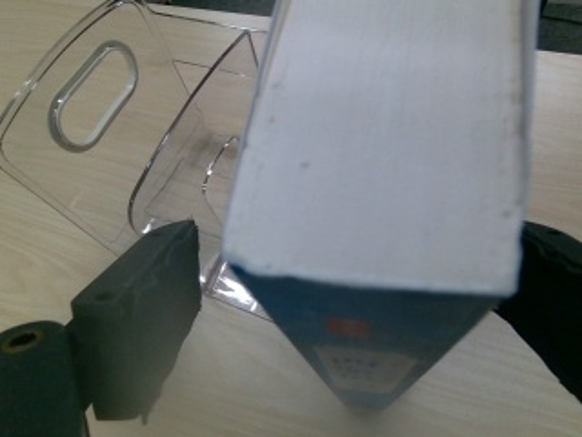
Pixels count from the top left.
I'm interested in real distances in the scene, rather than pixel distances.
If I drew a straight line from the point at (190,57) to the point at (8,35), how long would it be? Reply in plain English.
The actual distance between the point at (190,57) and the point at (8,35) is close to 0.370 m.
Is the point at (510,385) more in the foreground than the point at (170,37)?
Yes.
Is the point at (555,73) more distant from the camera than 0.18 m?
Yes.
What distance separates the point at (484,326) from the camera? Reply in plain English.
Relative to the camera, the point at (484,326) sits at a depth of 0.258 m.
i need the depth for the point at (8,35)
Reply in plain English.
The point at (8,35) is at a depth of 0.512 m.
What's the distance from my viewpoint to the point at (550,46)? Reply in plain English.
Seen from the camera, the point at (550,46) lies at a depth of 1.337 m.
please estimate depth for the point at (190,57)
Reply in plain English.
The point at (190,57) appears at a camera distance of 0.296 m.
